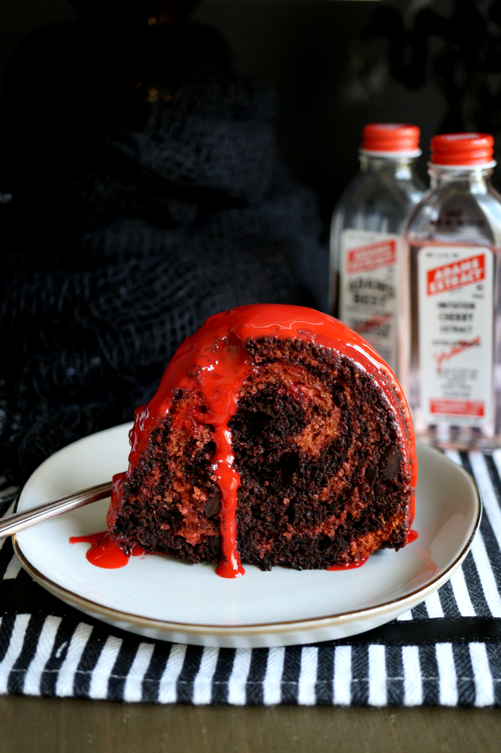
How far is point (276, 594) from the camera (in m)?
0.53
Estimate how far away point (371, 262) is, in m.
0.66
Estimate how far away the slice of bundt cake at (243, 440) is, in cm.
53.6
